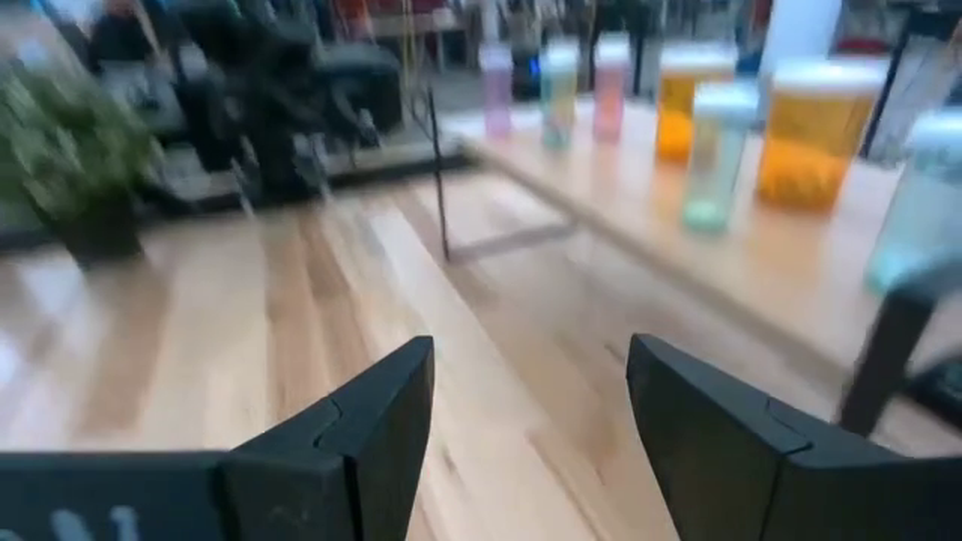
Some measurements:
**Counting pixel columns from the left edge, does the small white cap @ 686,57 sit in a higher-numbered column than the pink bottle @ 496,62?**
yes

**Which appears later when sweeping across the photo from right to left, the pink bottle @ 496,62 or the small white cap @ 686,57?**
the pink bottle

